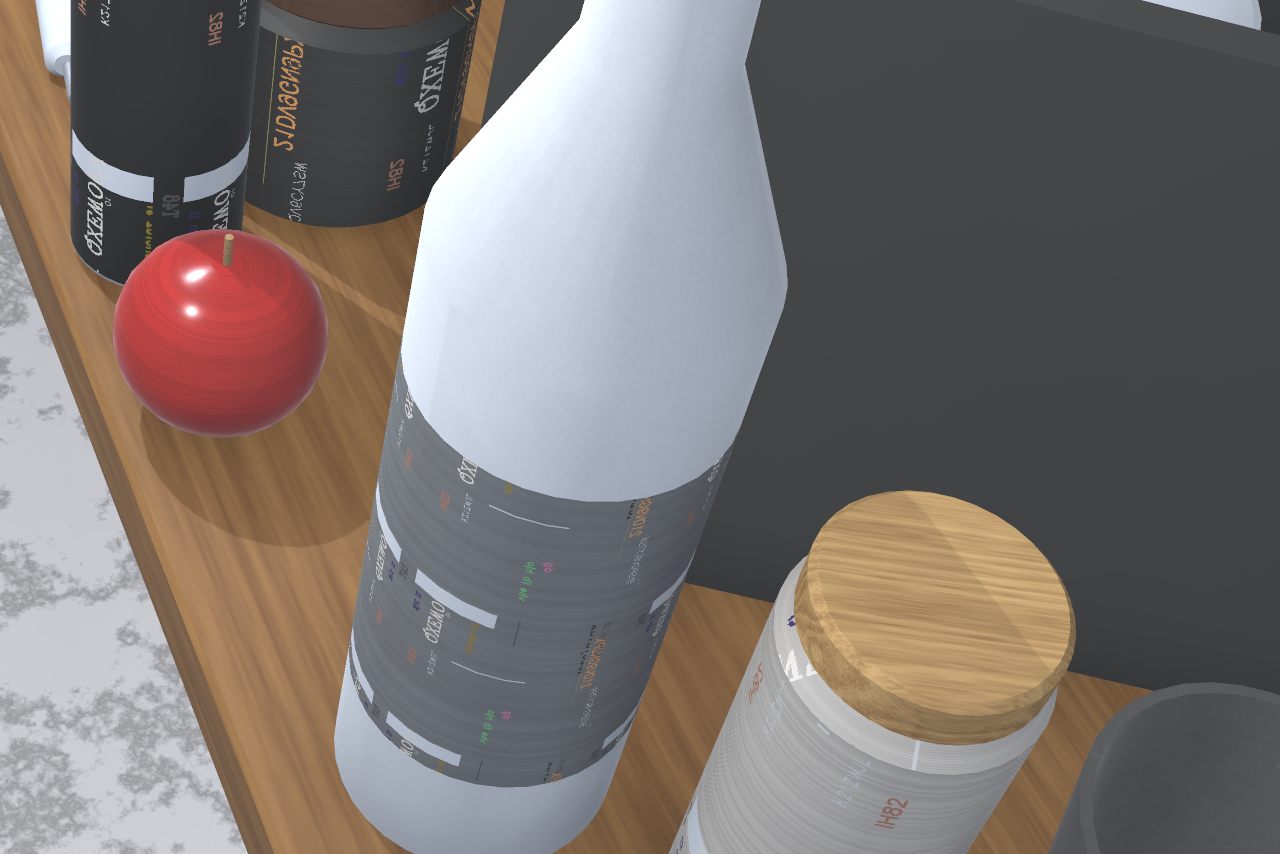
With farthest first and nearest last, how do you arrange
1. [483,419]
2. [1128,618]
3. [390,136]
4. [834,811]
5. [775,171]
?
[390,136] → [1128,618] → [775,171] → [834,811] → [483,419]

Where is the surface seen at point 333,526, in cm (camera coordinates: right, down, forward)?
(-8.9, 2.9, 58.7)

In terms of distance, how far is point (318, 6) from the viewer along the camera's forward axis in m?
0.602

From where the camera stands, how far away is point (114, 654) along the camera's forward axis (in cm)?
161.1

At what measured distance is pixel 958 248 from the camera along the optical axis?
1.626 feet

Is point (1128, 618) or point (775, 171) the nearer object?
point (775, 171)

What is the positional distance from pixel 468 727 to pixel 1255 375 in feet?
0.713

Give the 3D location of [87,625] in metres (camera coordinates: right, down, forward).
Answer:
(-0.444, 0.160, 1.624)

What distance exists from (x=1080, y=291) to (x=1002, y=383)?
0.037m

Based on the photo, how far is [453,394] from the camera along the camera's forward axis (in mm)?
407

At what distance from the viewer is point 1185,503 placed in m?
0.550

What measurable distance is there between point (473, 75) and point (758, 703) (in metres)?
0.362

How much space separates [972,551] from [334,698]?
0.647 feet

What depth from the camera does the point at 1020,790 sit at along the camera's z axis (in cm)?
57.5

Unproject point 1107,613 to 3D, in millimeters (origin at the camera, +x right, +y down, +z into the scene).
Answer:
(136, 54, 587)

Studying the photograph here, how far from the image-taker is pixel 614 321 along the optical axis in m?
0.383

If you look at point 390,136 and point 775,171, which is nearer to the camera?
point 775,171

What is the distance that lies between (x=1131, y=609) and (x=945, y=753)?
7.26 inches

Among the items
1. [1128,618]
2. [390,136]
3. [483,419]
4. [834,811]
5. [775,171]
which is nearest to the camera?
[483,419]

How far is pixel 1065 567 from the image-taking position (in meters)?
0.575

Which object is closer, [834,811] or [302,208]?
[834,811]

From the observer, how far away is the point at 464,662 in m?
0.459

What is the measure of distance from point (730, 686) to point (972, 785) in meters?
0.159
